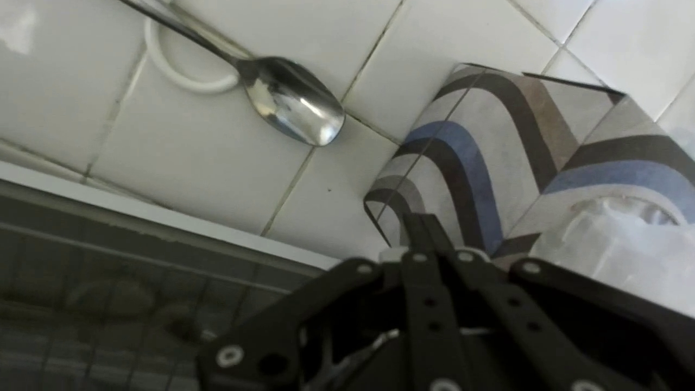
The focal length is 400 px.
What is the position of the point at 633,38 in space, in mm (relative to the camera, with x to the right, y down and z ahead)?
(198, -110, 278)

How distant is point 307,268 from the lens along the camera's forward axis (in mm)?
248

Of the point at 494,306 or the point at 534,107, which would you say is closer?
the point at 494,306

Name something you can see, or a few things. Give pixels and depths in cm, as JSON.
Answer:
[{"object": "metal spoon", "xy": [295, 103], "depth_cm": 22.1}]

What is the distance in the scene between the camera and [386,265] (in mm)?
133

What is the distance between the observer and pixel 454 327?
89 mm

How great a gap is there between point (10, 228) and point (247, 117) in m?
0.128

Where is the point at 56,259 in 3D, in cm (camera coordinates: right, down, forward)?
(-14.9, 3.2, 20.3)

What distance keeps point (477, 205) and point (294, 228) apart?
142 mm

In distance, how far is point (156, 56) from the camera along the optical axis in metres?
0.219

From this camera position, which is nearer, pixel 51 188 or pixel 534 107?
pixel 534 107

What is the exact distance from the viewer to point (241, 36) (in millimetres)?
227

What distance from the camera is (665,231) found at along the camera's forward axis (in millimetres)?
153

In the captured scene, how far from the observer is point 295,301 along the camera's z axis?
10.5 cm

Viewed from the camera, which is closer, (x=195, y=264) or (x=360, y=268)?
(x=360, y=268)

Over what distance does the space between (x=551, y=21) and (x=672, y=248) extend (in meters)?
0.175

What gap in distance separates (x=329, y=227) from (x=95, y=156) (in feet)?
0.503

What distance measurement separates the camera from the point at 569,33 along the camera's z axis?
26.7 cm
